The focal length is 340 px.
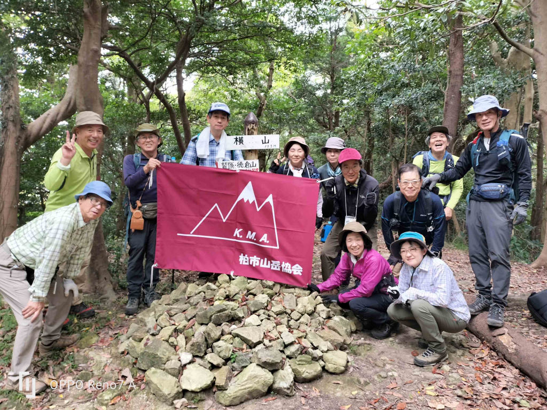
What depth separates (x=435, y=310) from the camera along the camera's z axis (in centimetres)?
340

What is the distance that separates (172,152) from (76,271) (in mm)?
9563

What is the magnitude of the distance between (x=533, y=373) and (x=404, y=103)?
26.3 feet

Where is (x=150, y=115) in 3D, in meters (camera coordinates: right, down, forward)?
(-3.98, -2.91, 11.01)

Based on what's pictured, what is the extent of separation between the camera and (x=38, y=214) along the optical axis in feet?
33.9

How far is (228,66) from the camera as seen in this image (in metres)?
9.48

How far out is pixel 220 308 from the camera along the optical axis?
12.1 feet

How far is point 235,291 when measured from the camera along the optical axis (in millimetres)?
4047

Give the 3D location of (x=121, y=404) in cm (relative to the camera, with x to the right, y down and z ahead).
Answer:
(-137, 181, 306)

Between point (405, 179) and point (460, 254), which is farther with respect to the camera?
point (460, 254)

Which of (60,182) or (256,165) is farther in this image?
(256,165)

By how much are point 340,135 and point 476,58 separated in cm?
515

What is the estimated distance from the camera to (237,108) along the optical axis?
13.1m

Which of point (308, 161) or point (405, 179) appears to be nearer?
point (405, 179)

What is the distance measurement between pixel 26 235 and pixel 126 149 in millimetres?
8938

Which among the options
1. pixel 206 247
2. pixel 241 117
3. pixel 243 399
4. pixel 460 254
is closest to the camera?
pixel 243 399

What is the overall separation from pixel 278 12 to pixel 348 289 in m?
7.10

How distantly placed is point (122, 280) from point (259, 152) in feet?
19.1

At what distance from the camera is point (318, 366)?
327cm

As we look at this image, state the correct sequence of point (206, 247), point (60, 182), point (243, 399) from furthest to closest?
point (206, 247), point (60, 182), point (243, 399)

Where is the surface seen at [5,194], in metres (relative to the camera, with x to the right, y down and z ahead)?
(-4.79, -0.19, 6.05)

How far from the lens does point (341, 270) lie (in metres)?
4.20

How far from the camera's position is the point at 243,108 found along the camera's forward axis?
500 inches
